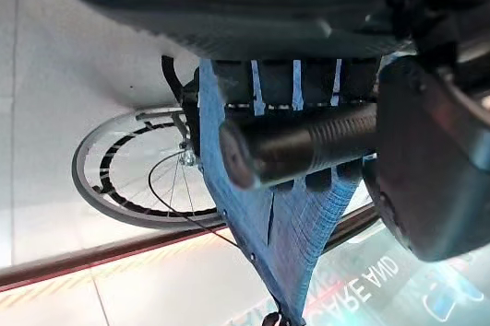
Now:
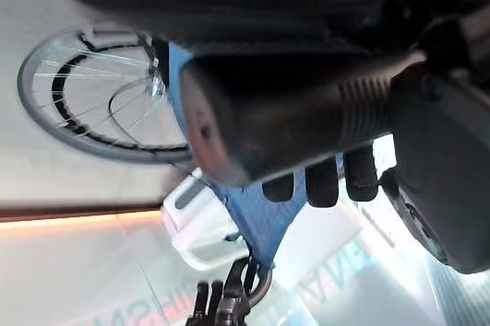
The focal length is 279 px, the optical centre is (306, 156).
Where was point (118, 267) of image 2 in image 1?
hidden
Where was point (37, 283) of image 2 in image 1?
[244, 268]
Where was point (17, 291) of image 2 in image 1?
[236, 275]
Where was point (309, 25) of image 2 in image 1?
on the gripper
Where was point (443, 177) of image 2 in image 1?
on the gripper
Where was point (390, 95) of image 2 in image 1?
on the gripper
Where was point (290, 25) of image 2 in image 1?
on the gripper
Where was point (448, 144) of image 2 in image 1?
on the gripper
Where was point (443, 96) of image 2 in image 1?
on the gripper
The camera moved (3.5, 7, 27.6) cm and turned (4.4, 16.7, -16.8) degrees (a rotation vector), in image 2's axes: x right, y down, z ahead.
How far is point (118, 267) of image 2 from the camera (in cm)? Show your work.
In image 1: hidden, so can't triangulate
Depth by eye ~ 116.3 cm
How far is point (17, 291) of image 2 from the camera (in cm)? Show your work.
In image 1: (236, 275)
Lens distortion: too large to triangulate
Depth by eye ~ 83.9 cm
